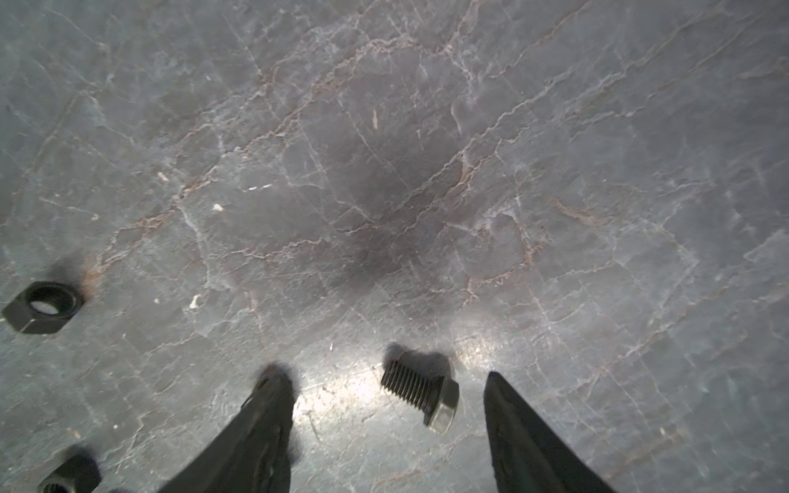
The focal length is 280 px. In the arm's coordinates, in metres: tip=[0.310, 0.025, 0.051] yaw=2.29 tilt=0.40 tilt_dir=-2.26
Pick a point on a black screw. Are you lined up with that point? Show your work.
Black screw: pixel (420, 393)
Spot straight below the gripper: (390, 337)
Gap right in the picture ≈ 0.014 m
Gap up in the picture ≈ -0.019 m
Picture right, in the arm's axes = (cos(yaw), sin(yaw)) = (cos(2.29), sin(2.29)) = (-0.659, 0.752)
Picture up, in the arm's axes = (-sin(yaw), cos(yaw)) = (-0.752, -0.659)
Move = gap right × picture right + gap up × picture up = 0.014 × (-0.659, 0.752) + (-0.019) × (-0.752, -0.659) = (0.005, 0.023) m
Goal = tip + move = (0.310, 0.025) + (0.005, 0.023) = (0.315, 0.048) m
Length of the move = √(0.005² + 0.023²) = 0.024 m
Lined up (within 0.02 m)? 0.024 ≥ 0.02, so no
